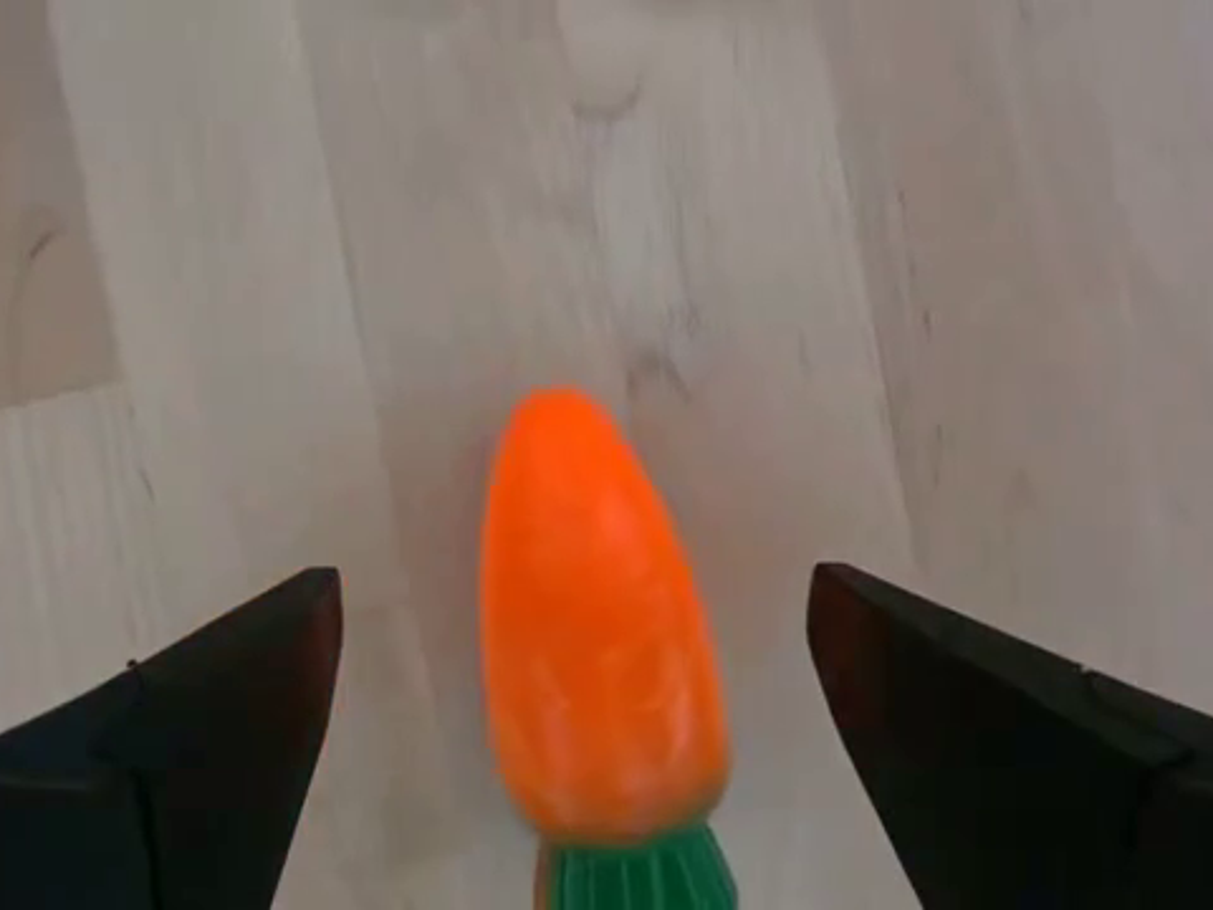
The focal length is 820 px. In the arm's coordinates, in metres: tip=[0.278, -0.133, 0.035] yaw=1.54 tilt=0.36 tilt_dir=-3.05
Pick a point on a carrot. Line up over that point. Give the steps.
Carrot: at (605, 711)
Going straight down, the gripper lands at: (565, 573)
Gap right in the image ≈ 0.006 m
Gap up in the image ≈ -0.020 m
Image right, in the arm's axes = (cos(yaw), sin(yaw)) = (cos(1.54), sin(1.54)) = (0.031, 1.000)
Image up, in the arm's axes = (-sin(yaw), cos(yaw)) = (-1.000, 0.031)
Move = gap right · image right + gap up · image up = 0.006 · (0.031, 1.000) + (-0.020) · (-1.000, 0.031) = (0.020, 0.005) m
Goal = tip + move = (0.278, -0.133) + (0.020, 0.005) = (0.298, -0.128) m
Distance to move = √(0.020² + 0.005²) = 0.021 m
Lined up to begin with (within 0.02 m)? 0.021 ≥ 0.02, so no
